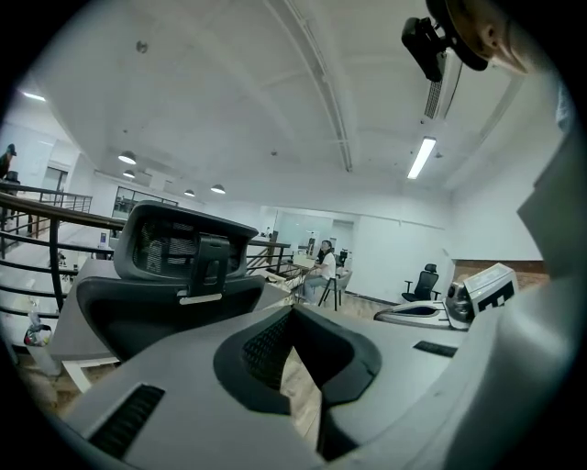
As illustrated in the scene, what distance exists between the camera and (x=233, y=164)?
4153mm

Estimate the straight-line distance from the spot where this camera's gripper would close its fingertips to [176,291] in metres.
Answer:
0.25

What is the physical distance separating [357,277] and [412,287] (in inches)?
53.55

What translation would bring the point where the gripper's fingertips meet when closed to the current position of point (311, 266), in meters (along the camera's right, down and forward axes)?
(0.291, 0.478, 2.100)

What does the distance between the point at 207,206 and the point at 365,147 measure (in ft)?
18.98

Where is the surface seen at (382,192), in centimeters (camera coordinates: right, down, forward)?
(221.3, -103.3, 298.0)

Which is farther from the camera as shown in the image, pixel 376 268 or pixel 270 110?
pixel 376 268

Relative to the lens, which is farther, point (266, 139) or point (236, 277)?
point (266, 139)

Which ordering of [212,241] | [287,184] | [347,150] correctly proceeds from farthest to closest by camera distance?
[287,184] > [347,150] > [212,241]

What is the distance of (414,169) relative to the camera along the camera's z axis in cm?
183.7

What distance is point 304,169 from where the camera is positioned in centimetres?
389.3

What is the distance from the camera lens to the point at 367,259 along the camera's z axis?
10.267 feet

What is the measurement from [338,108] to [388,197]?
2.30 m

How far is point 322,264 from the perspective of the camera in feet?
7.97

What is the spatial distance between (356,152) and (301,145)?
131.5 cm

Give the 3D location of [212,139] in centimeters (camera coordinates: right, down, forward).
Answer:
(-210.7, -248.9, 288.8)

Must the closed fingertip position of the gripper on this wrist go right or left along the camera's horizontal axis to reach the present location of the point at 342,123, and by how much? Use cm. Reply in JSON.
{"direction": "right", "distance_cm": 84.9}

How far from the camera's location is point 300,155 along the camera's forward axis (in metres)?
3.45

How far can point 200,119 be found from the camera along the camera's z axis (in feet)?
7.24

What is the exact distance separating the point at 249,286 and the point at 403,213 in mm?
3651

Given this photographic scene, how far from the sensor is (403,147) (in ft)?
6.59

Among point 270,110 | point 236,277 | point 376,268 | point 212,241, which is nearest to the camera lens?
point 212,241

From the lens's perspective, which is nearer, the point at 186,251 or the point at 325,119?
the point at 186,251

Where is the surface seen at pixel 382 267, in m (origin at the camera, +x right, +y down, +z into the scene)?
(2.127, 0.801, 2.929)

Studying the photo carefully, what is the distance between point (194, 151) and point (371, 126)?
4.69 metres

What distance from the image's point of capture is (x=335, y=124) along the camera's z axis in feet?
6.67

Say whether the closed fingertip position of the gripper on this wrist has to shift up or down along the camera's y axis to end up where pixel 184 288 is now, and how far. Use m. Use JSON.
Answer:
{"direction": "down", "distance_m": 0.049}
